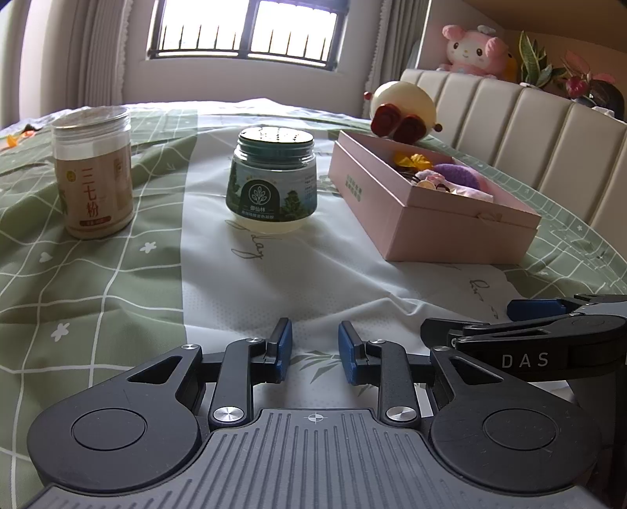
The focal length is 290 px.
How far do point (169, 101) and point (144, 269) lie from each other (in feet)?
6.83

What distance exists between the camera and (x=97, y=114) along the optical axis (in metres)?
0.17

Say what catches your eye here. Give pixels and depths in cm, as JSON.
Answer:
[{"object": "pink plush", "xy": [475, 49], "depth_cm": 97.1}, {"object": "beige powder jar", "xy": [93, 172], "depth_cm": 16.9}, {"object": "green-lidded jar", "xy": [272, 180], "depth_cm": 22.6}, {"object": "padded headboard", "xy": [528, 117], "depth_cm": 61.1}]

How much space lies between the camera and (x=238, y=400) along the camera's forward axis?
6.5 centimetres

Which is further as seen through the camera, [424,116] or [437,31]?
[437,31]

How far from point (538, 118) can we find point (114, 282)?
965mm

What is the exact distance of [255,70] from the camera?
1756 millimetres

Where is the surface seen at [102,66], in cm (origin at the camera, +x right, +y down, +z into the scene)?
(-144.5, -130.8, 126.5)

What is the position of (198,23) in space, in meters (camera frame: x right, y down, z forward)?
(-0.830, -1.676, 1.465)

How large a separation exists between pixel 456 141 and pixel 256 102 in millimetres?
810

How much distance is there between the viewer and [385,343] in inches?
4.01

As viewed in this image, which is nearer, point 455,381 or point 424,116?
point 455,381

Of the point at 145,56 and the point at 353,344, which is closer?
the point at 353,344

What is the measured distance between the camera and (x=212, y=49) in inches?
63.58

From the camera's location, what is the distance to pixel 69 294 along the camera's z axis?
0.14 m

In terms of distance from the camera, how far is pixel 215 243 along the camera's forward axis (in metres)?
0.22

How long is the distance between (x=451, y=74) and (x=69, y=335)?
1291 millimetres

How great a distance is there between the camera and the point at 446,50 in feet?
3.69
